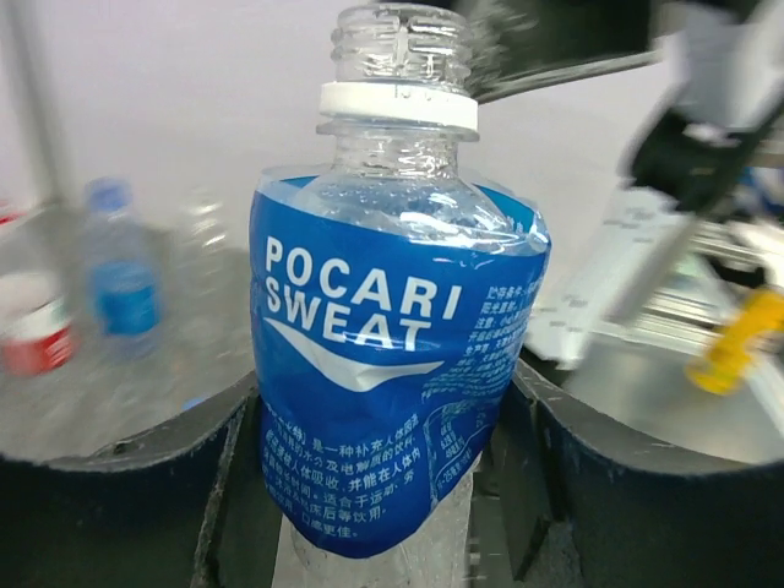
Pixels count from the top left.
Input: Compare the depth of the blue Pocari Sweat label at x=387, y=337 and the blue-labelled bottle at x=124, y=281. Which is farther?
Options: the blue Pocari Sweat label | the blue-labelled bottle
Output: the blue-labelled bottle
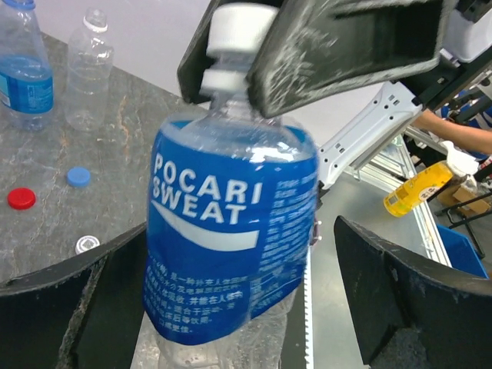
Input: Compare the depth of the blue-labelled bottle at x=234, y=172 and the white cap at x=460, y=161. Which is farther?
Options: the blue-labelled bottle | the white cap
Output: the white cap
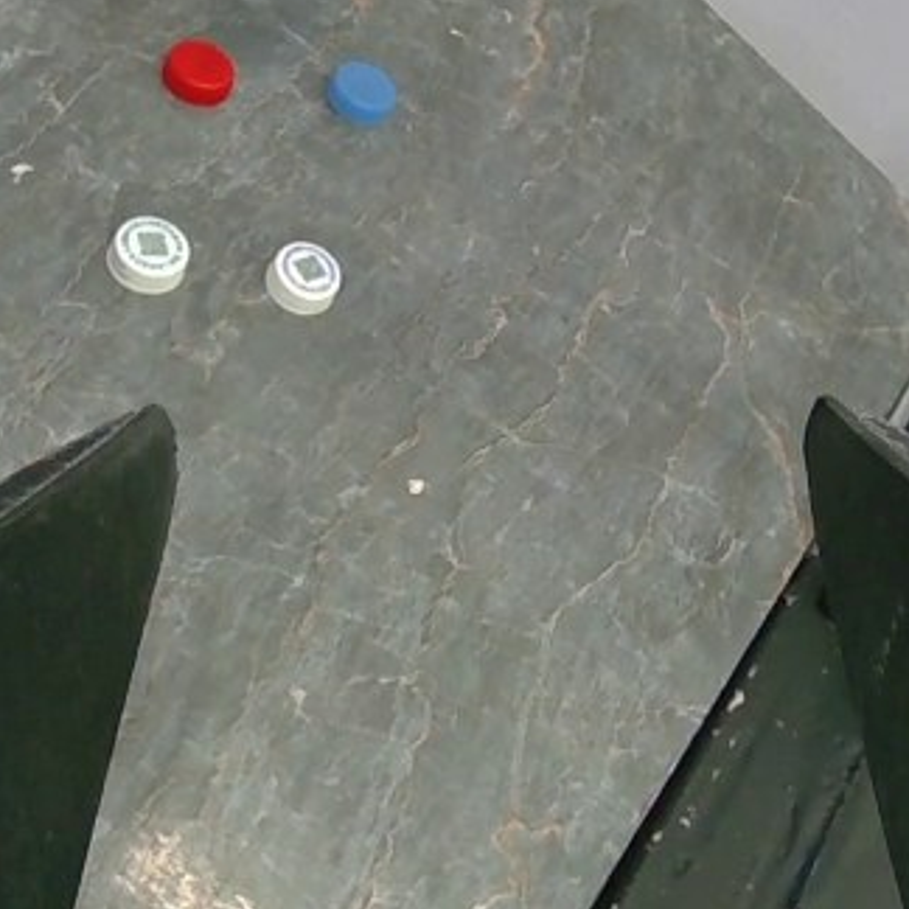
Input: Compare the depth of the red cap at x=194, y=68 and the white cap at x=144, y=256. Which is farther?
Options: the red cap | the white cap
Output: the red cap
